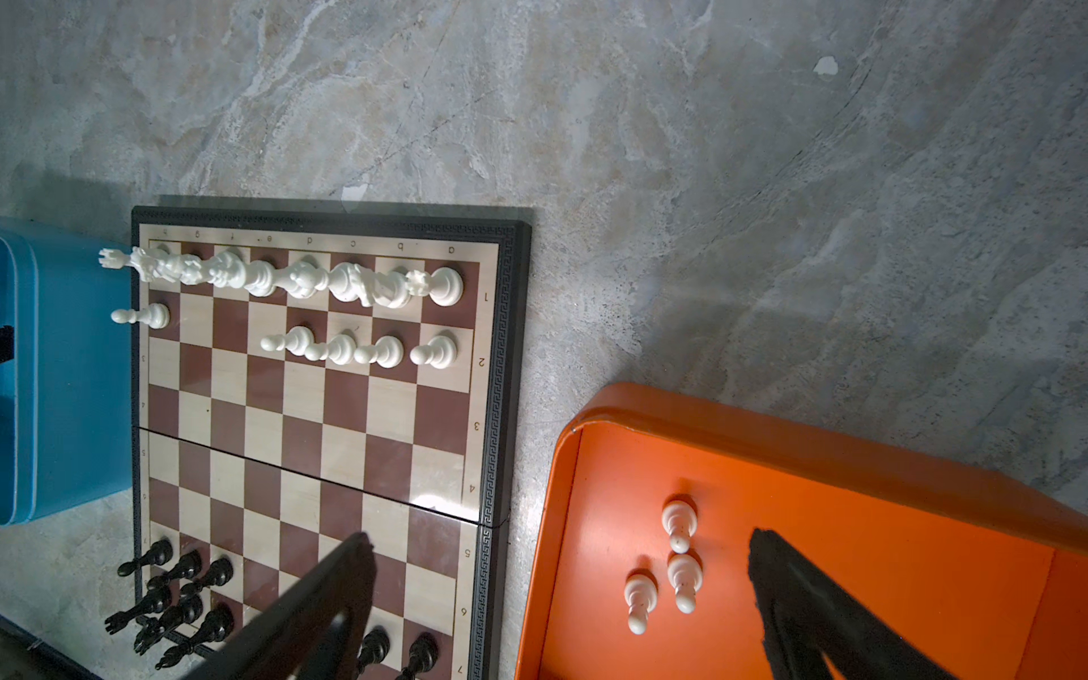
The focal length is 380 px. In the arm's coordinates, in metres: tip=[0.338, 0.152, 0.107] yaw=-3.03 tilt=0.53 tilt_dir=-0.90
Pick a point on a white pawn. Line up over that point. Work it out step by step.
White pawn: at (436, 352)
Spot straight below the gripper: (612, 439)
Error right in the picture ≈ -0.083 m
Error up in the picture ≈ 0.040 m
Picture right, in the arm's axes = (cos(yaw), sin(yaw)) = (cos(-3.03), sin(-3.03)) = (-0.994, -0.111)
Picture up, in the arm's axes = (-sin(yaw), cos(yaw)) = (0.111, -0.994)
Move = error right × picture right + error up × picture up = -0.083 × (-0.994, -0.111) + 0.040 × (0.111, -0.994) = (0.087, -0.031) m
Target = tip + move = (0.338, 0.152) + (0.087, -0.031) = (0.425, 0.121) m
Length of the move = √(0.087² + (-0.031)²) = 0.092 m
Lined up already (within 0.02 m)? 0.092 ≥ 0.02, so no
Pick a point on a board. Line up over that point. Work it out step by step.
Board: at (289, 451)
Spot straight below the gripper: (612, 439)
Error right in the picture ≈ -0.196 m
Error up in the picture ≈ -0.019 m
Picture right, in the arm's axes = (cos(yaw), sin(yaw)) = (cos(-3.03), sin(-3.03)) = (-0.994, -0.111)
Picture up, in the arm's axes = (-sin(yaw), cos(yaw)) = (0.111, -0.994)
Move = error right × picture right + error up × picture up = -0.196 × (-0.994, -0.111) + (-0.019) × (0.111, -0.994) = (0.193, 0.041) m
Target = tip + move = (0.338, 0.152) + (0.193, 0.041) = (0.531, 0.193) m
Length of the move = √(0.193² + 0.041²) = 0.197 m
Lined up already (within 0.02 m)? 0.197 ≥ 0.02, so no
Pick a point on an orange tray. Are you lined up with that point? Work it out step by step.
Orange tray: at (953, 548)
Spot straight below the gripper: (612, 439)
Error right in the picture ≈ 0.134 m
Error up in the picture ≈ -0.032 m
Picture right, in the arm's axes = (cos(yaw), sin(yaw)) = (cos(-3.03), sin(-3.03)) = (-0.994, -0.111)
Picture up, in the arm's axes = (-sin(yaw), cos(yaw)) = (0.111, -0.994)
Move = error right × picture right + error up × picture up = 0.134 × (-0.994, -0.111) + (-0.032) × (0.111, -0.994) = (-0.137, 0.017) m
Target = tip + move = (0.338, 0.152) + (-0.137, 0.017) = (0.201, 0.169) m
Length of the move = √((-0.137)² + 0.017²) = 0.138 m
Lined up (within 0.02 m)? 0.138 ≥ 0.02, so no
